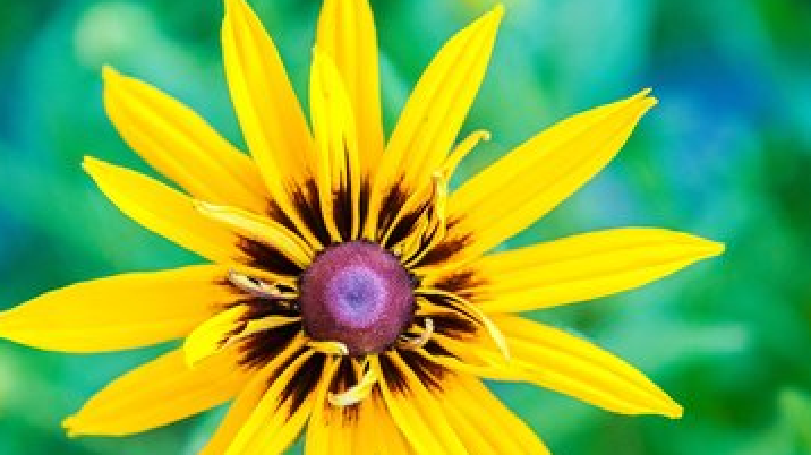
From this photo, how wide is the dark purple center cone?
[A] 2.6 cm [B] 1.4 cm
[B]

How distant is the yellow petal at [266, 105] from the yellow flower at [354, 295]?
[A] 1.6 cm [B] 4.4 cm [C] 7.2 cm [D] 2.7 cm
[D]

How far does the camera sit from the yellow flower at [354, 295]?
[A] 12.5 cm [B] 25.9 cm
[B]

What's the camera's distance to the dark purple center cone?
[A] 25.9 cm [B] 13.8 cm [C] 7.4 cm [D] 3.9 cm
[A]

